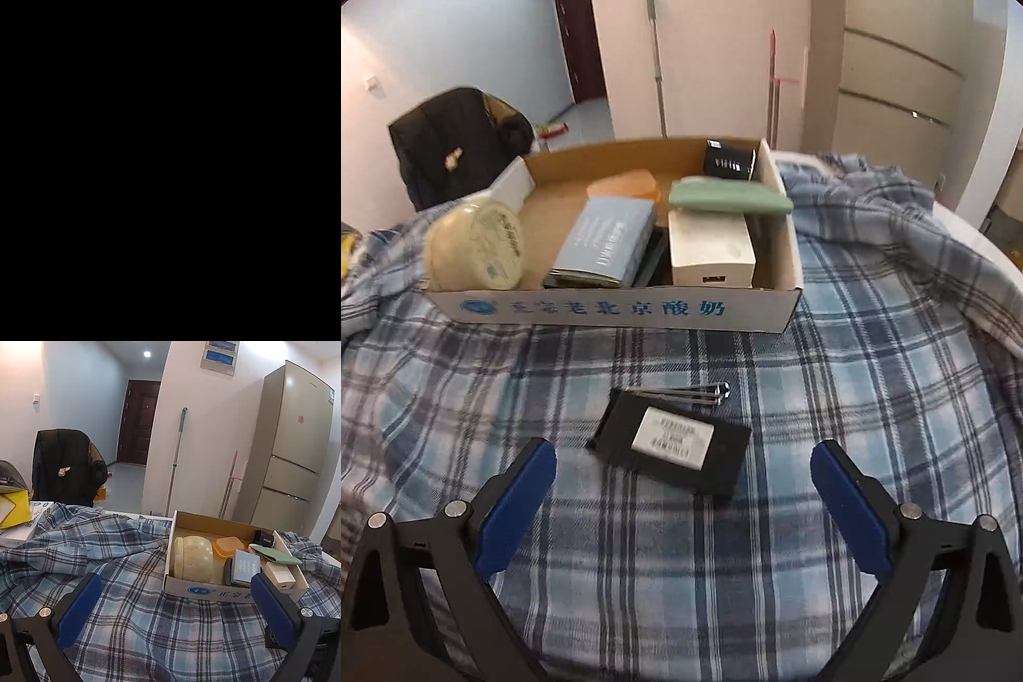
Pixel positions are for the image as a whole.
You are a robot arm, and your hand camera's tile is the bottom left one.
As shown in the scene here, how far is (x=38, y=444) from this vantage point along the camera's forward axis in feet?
3.344

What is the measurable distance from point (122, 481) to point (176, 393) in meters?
1.884

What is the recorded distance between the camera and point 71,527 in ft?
0.939

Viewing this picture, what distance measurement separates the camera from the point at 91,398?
2.231 m

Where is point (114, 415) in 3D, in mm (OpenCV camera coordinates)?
(-1221, -2088, 3343)

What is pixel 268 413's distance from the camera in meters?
1.132

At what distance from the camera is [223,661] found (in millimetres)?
139

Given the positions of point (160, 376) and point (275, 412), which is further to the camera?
point (160, 376)

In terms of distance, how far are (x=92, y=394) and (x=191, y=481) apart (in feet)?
7.328

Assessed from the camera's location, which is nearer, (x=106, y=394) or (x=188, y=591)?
(x=188, y=591)

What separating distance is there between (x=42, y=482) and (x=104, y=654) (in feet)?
4.611

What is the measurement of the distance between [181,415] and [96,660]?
166.7 centimetres

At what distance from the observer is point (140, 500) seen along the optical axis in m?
2.323

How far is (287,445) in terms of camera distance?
40.07 inches

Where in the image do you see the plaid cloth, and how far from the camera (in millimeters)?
[124, 616], 171 millimeters

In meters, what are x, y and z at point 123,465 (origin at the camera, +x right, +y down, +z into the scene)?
(-1.082, -1.067, 4.005)

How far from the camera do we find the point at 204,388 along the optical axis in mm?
1317

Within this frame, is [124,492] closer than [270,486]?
No
